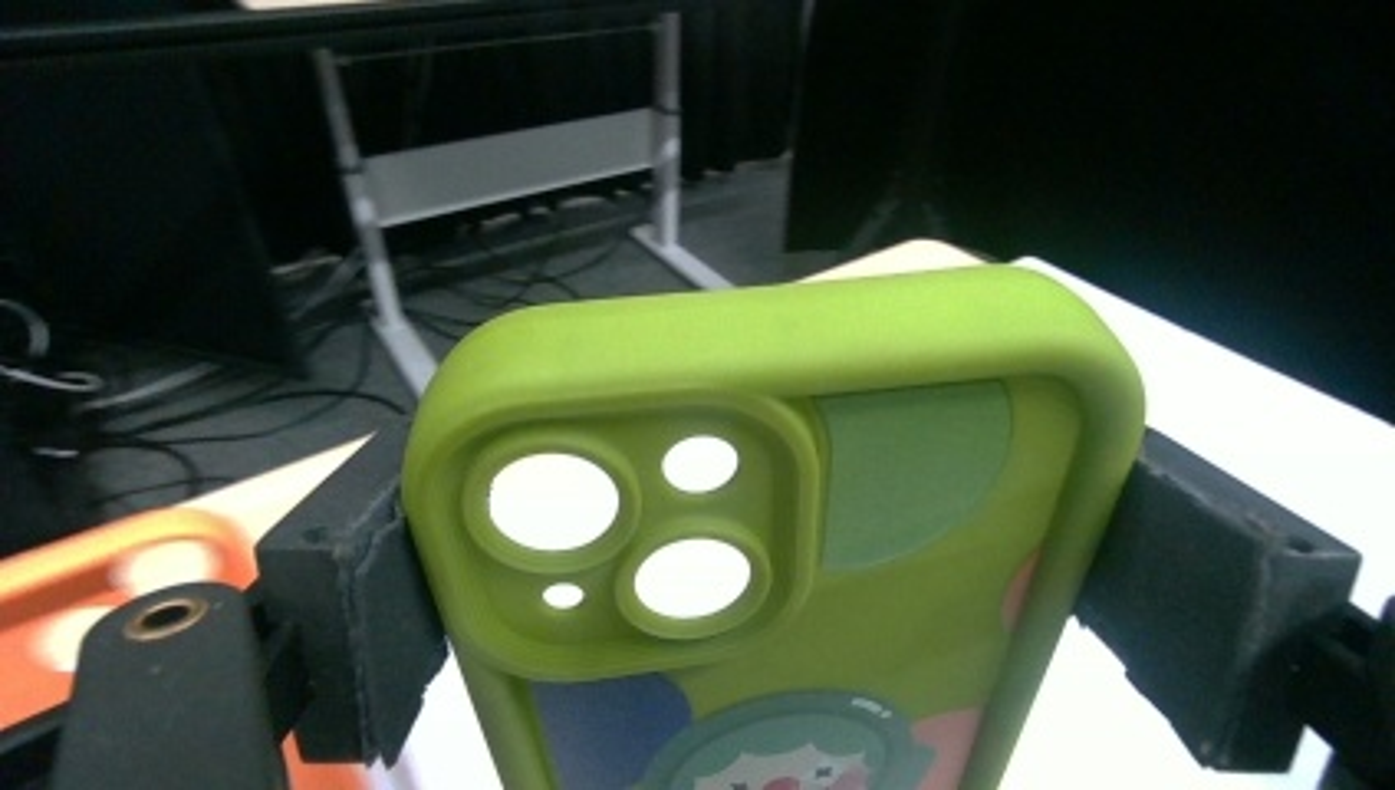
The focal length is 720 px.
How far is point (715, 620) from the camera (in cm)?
7.8
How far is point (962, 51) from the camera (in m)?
1.384
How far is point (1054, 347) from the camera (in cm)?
6.7
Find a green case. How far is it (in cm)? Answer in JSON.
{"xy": [761, 488], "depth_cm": 7.2}
